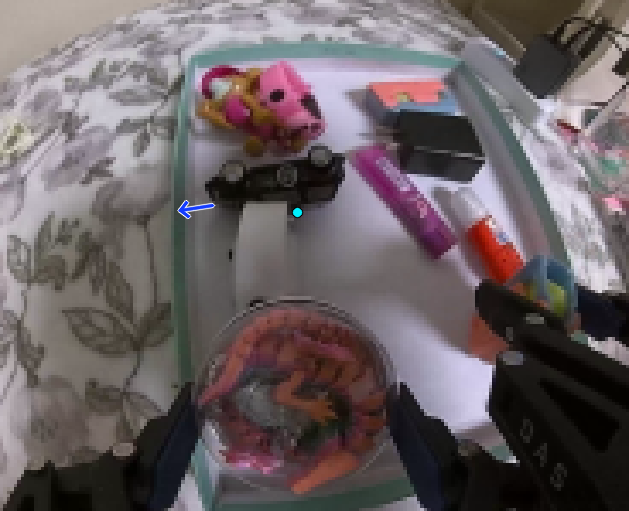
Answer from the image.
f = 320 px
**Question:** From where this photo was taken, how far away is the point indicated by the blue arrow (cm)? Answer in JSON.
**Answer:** {"estimate_cm": 15.1}

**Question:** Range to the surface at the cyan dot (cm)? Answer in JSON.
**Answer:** {"estimate_cm": 17.9}

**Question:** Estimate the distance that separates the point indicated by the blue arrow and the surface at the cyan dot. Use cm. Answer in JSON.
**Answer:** {"estimate_cm": 6.4}

